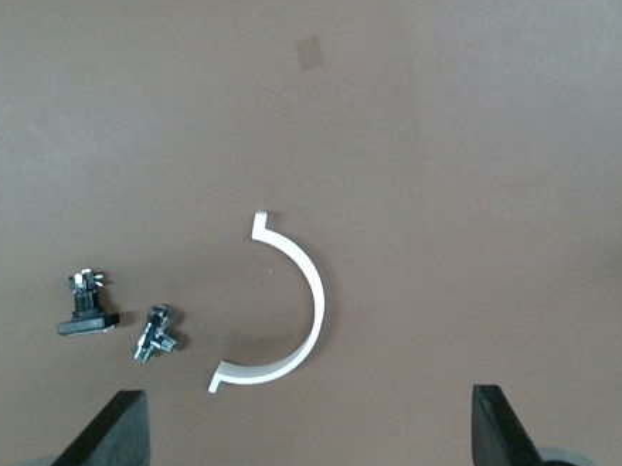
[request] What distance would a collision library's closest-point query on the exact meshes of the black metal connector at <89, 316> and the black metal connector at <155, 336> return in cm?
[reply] Around 3.0 cm.
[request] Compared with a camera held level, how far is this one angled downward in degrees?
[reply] Around 78 degrees.
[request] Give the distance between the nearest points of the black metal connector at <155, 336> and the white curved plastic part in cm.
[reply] Around 4.8 cm.
